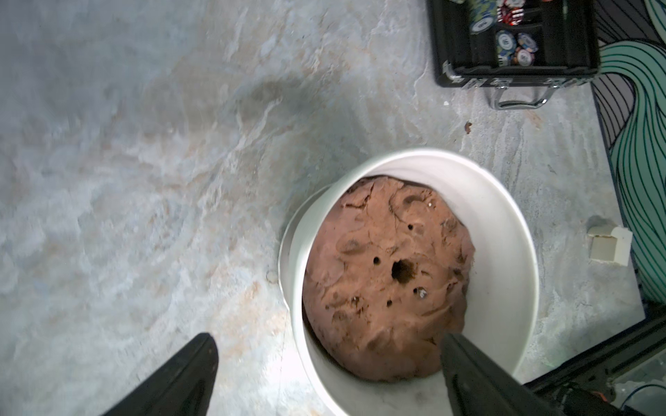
Question: With 190 millimeters more along my pointing direction, would I still be short of the white ceramic pot seen at <519, 252>? True or false?
Answer: false

Question: Check whether the white ceramic pot seen at <519, 252> lies right of the TCP. True or false?
Answer: true

